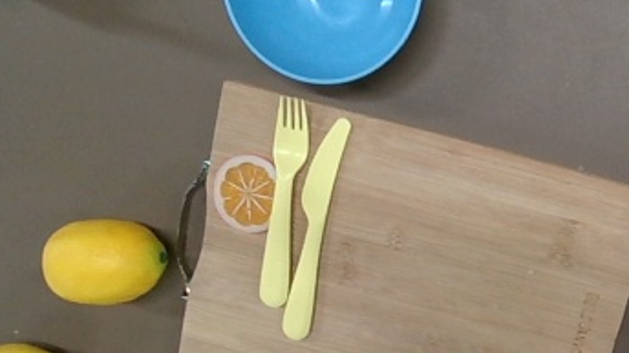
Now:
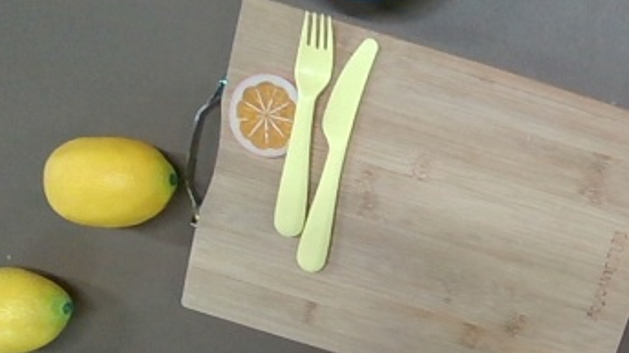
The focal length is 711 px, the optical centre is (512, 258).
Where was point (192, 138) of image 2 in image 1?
[181, 216]
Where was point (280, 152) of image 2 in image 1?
[263, 228]
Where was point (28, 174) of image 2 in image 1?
[29, 258]
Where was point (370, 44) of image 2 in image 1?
[343, 123]
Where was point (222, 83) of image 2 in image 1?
[206, 164]
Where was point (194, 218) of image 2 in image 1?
[186, 291]
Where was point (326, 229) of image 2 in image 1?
[309, 299]
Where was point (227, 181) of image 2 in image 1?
[214, 256]
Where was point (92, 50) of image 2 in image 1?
[86, 137]
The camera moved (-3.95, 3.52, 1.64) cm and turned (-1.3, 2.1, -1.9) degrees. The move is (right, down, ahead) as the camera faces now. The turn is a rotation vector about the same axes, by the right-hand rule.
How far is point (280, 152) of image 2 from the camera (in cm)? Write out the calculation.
In image 1: (263, 228)
Lens distortion: small
With the camera's turn undone = (263, 228) rotated by (1.3, -2.1, 1.9) degrees = (234, 202)
Parallax in y = 202 − 152 = 50 px
Pixels from centre = 202 − 258 = -56 px
Depth = (focal length × move down − pixels from centre × move ahead) ÷ parallax = (711 × 3.52 − (-56) × 1.64) ÷ 50 = (2502.72 − (-91.84)) ÷ 50 = 2594.56 ÷ 50 = 51.9 cm
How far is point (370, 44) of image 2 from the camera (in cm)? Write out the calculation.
In image 1: (343, 123)
Lens distortion: small
With the camera's turn undone = (343, 123) rotated by (1.3, -2.1, 1.9) degrees = (319, 99)
Parallax in y = 99 − 44 = 55 px
Pixels from centre = 99 − 258 = -159 px
Depth = (focal length × move down − pixels from centre × move ahead) ÷ parallax = (711 × 3.52 − (-159) × 1.64) ÷ 55 = (2502.72 − (-260.76)) ÷ 55 = 2763.48 ÷ 55 = 50.2 cm
